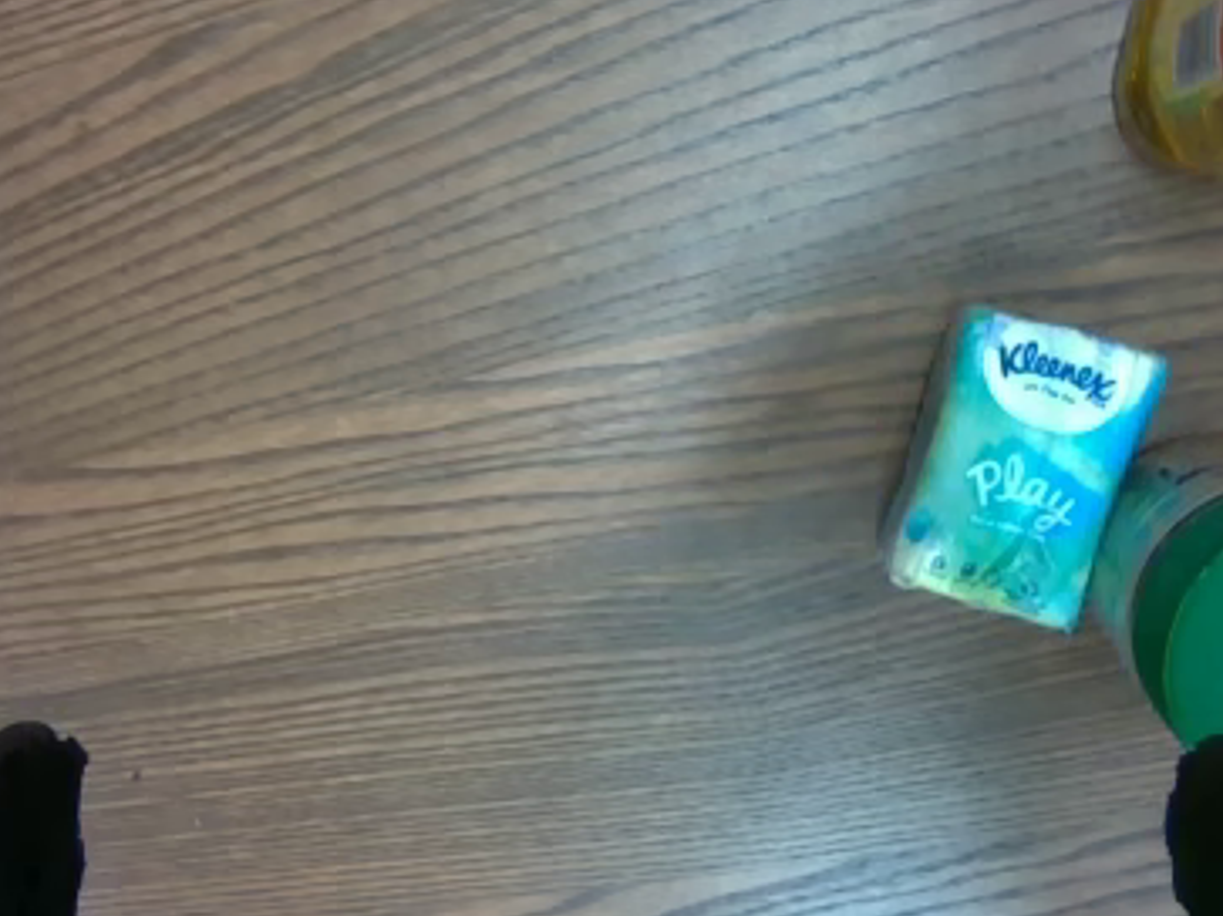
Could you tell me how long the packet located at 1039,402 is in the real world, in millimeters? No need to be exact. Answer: 73
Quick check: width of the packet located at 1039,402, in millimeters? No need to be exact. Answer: 49
